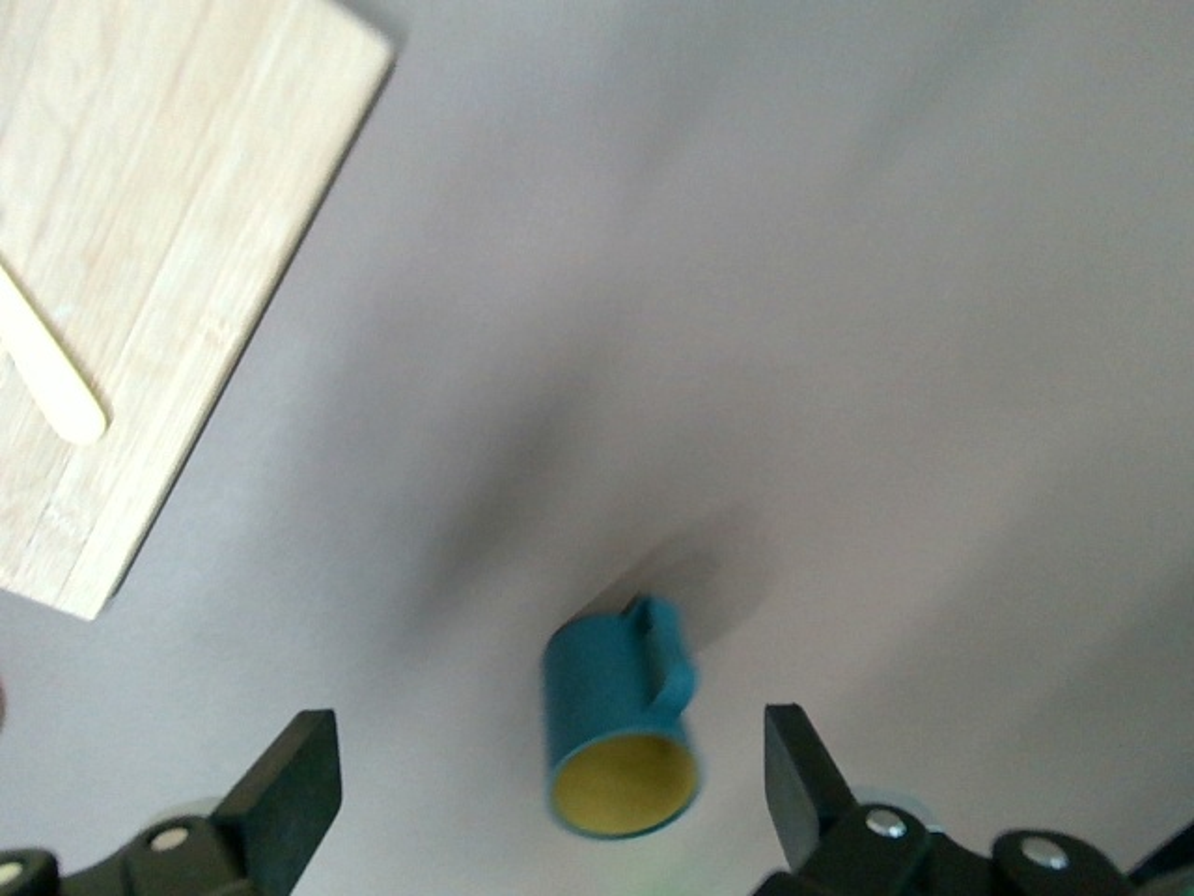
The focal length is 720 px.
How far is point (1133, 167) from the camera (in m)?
0.358
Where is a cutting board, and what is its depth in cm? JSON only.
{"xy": [176, 131], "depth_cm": 28.6}
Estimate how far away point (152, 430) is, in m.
0.338
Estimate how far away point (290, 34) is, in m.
0.277
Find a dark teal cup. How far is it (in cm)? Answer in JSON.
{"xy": [620, 676], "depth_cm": 38.4}
